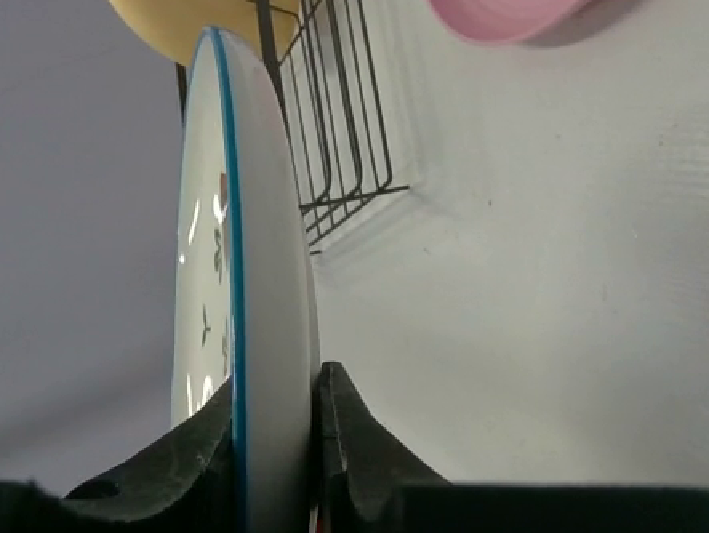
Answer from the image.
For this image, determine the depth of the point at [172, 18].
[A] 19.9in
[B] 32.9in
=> A
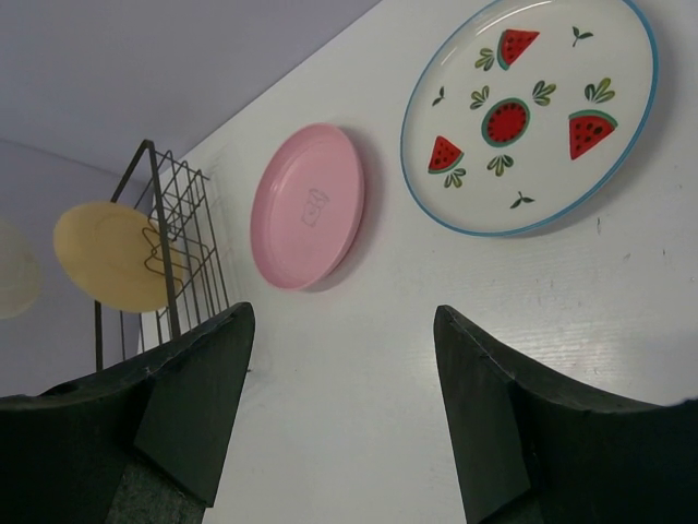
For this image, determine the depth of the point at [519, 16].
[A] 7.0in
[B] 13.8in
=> B
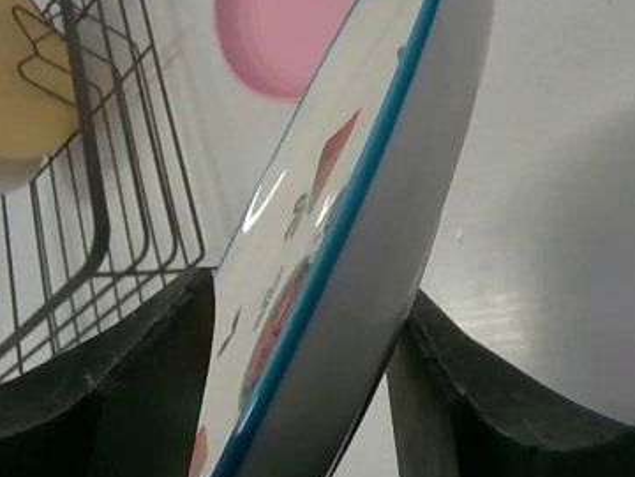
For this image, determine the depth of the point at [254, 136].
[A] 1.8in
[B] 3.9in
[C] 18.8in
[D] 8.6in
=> C
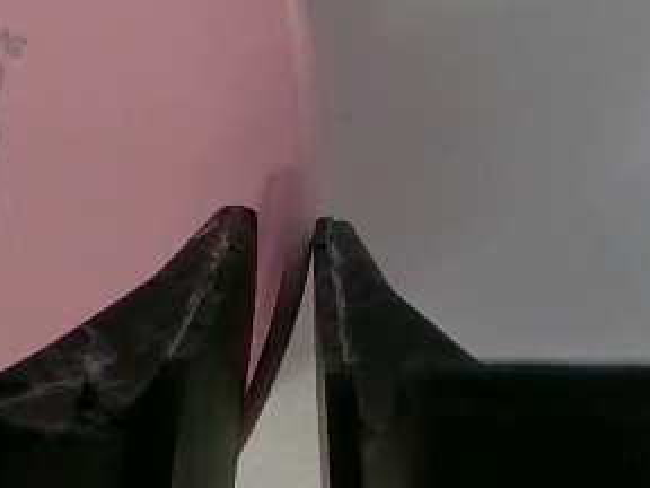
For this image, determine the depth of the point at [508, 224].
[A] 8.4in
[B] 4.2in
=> A
